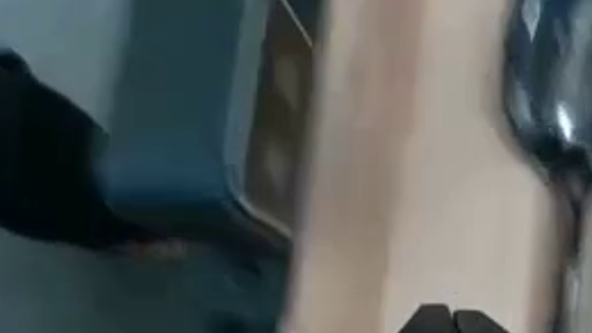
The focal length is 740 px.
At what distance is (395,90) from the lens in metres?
0.179

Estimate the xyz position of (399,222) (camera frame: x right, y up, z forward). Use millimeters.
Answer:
(24, -13, 171)

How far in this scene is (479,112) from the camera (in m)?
0.173

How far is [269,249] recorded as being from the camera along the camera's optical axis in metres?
0.161

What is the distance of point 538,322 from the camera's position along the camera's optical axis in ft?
0.522

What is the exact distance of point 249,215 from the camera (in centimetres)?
13.6

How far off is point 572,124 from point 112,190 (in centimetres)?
9.2

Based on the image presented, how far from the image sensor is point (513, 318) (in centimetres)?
16.1

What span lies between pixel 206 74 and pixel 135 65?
0.50 inches

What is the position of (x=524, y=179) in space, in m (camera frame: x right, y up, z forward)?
(0.053, -0.003, 0.167)

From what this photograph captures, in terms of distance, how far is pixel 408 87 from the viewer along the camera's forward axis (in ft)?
0.584

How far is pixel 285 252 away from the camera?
167 millimetres

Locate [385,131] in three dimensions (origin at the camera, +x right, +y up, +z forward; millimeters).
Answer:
(22, 8, 177)

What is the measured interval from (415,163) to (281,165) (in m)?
0.038

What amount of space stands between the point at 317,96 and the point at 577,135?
6.1 centimetres

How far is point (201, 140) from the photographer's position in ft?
0.420
